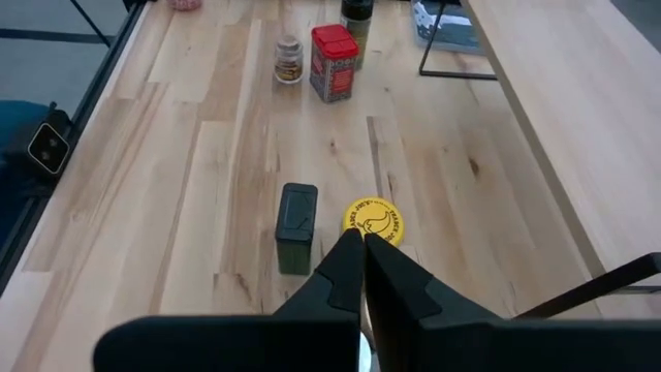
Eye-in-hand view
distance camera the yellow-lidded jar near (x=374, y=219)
Relative to the camera, the yellow-lidded jar near (x=374, y=219) sits at a depth of 10 in.
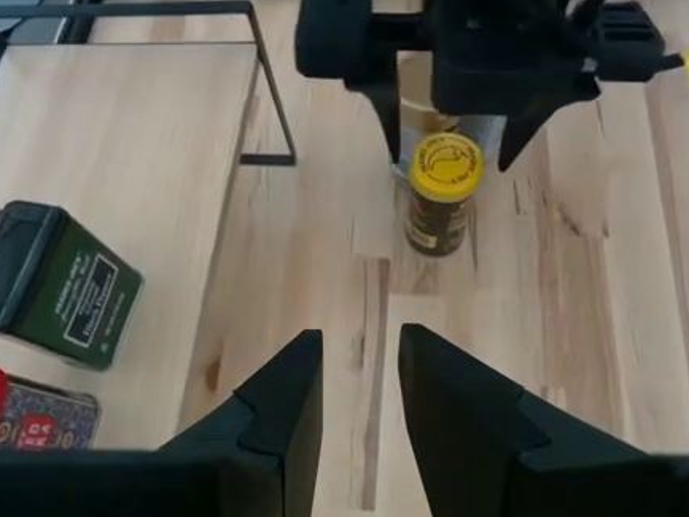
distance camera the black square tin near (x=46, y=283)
Relative to the camera, the black square tin near (x=46, y=283) sits at a depth of 8 in.
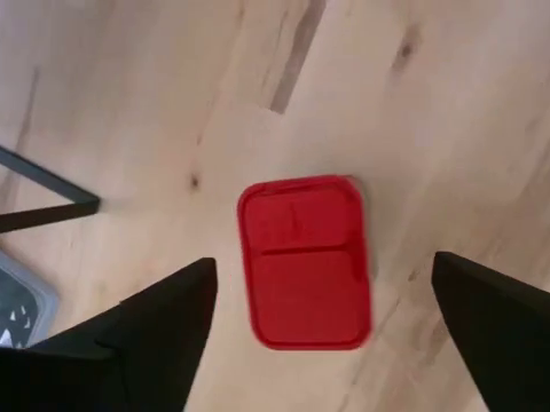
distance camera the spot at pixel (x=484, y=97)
Relative to the camera, the spot at pixel (x=484, y=97) sits at a depth of 7 in.
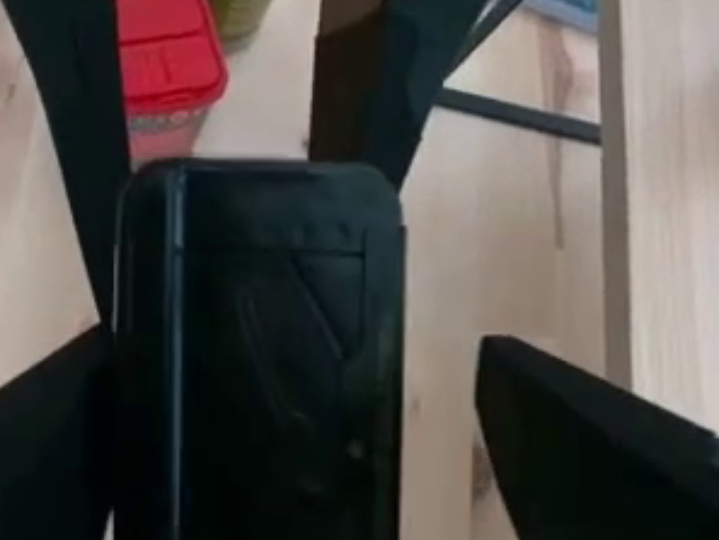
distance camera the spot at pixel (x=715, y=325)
Relative to the camera, the spot at pixel (x=715, y=325) sits at a depth of 10 in.
